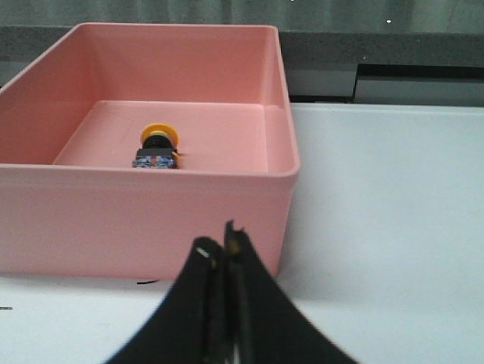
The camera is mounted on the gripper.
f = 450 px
end effector approach offset of the button at pixel column 158, row 146:
30.2 centimeters
the pink bin at pixel column 125, row 213 side-to-side offset from the gripper axis:
Left 6.0 centimeters
the pink bin at pixel column 125, row 213 distance along gripper axis:
15.6 centimeters
